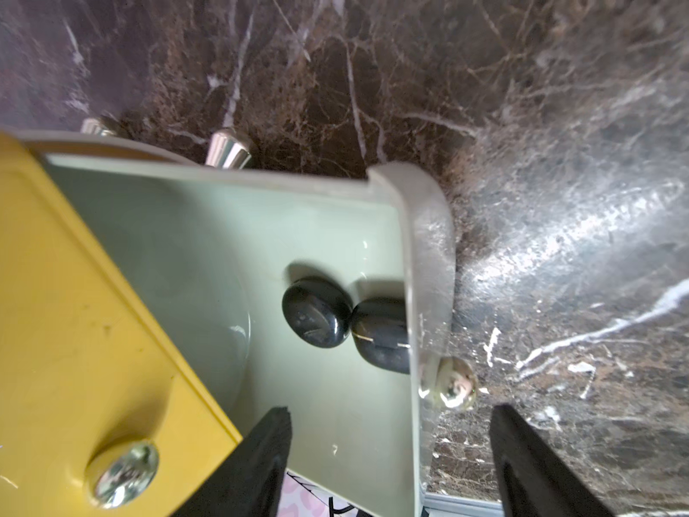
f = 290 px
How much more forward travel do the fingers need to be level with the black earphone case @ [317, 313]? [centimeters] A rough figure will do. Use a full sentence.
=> The fingertips would draw even with the black earphone case @ [317, 313] after a forward move of 8 cm.
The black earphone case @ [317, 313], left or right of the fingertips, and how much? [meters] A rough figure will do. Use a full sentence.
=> I need to move sideways to line up with the black earphone case @ [317, 313], and the move is 0.04 m to the left.
